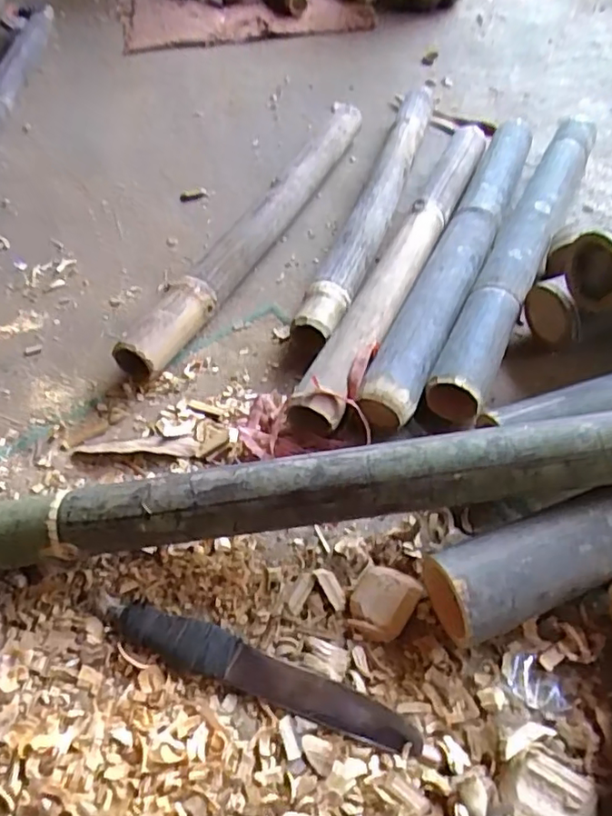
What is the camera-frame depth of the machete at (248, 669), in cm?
46.7
